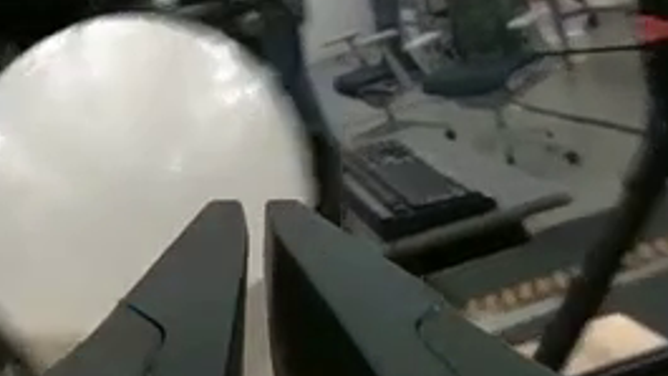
### So is pixel 323,346 further from the camera than 40 millimetres, would you say? Return JSON.
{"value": true}

### Estimate the camera's range to the bulb at 107,177. Use millimetres. Return JSON.
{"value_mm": 120}

### Pixel 74,104 or pixel 177,258, farther from camera? Return JSON.
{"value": "pixel 74,104"}

### Relative to the camera, is pixel 223,225 nearer than pixel 89,132? Return JSON.
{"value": true}

### Estimate how far from the lens pixel 142,251 is. Use millimetres. Return JSON.
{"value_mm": 119}

### How much distance separates the camera from pixel 230,193? Use millimetres. Return JSON.
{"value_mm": 124}

### how far is it pixel 142,251 to the bulb at 107,177
Use millimetres. Return JSON.
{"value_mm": 12}

